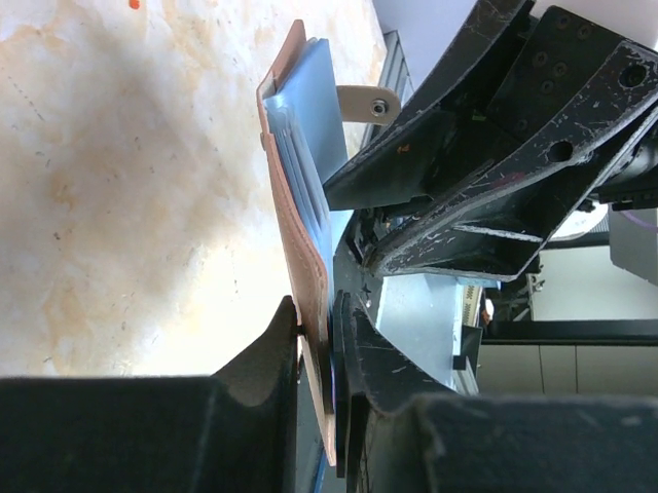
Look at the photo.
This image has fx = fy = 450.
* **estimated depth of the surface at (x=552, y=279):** 5.26m
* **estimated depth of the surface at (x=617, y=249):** 1.09m
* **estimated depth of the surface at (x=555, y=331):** 4.54m
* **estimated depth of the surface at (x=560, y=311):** 4.90m
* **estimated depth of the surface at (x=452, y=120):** 0.20m
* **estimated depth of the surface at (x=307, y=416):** 0.33m
